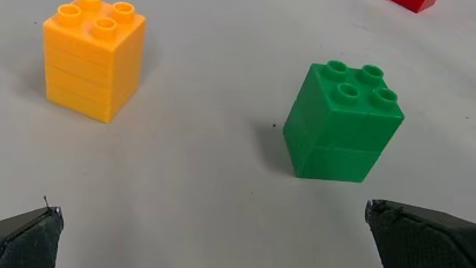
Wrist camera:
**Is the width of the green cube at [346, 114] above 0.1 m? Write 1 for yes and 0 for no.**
0

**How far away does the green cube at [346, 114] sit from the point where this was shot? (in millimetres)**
Roughly 168 mm from the viewpoint.

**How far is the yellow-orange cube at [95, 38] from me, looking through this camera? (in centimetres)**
17.3 cm from the camera.

